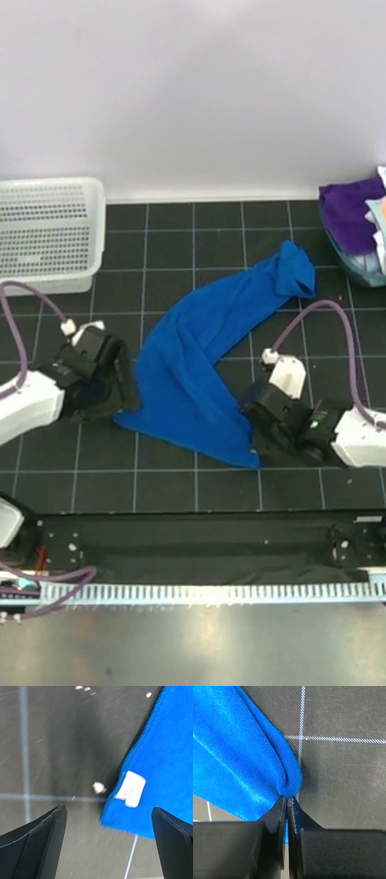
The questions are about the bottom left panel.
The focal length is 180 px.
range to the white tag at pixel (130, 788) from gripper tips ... 1.1 inches
